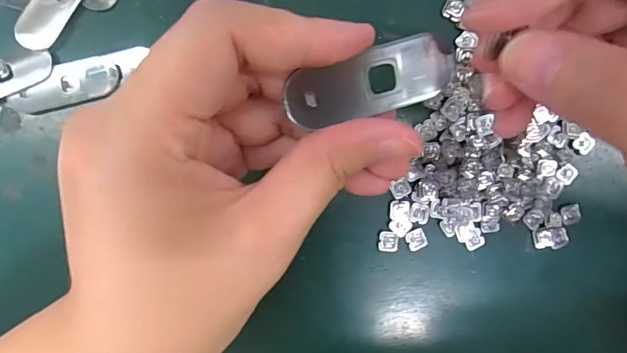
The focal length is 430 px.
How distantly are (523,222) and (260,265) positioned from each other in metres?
0.17

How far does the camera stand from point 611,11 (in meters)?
0.12

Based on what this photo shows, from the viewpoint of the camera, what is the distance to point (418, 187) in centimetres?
22.1

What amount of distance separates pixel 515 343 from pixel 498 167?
132 mm

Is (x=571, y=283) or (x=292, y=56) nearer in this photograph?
(x=292, y=56)

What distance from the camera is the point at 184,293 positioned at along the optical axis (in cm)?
10.8

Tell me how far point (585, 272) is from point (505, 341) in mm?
70

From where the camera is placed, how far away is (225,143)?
128mm

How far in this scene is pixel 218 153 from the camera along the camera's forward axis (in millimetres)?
127

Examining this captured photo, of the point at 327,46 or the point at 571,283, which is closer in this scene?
the point at 327,46

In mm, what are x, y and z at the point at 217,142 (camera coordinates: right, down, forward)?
(-28, -10, 126)

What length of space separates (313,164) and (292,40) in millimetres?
33

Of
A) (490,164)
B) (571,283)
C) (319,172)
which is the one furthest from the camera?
(571,283)

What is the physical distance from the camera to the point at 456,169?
0.717 ft

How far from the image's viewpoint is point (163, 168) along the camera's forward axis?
3.74 inches

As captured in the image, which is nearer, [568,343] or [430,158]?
[430,158]

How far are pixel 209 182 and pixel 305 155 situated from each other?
1.13 inches

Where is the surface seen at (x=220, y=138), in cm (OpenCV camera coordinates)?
(-2.7, -1.1, 12.6)

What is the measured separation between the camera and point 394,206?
0.727 feet

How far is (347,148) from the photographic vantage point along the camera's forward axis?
0.12 meters

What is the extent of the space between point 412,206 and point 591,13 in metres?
0.12

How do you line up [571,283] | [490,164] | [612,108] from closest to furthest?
[612,108], [490,164], [571,283]

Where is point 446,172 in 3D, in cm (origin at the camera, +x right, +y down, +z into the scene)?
(6.8, -0.2, 21.9)
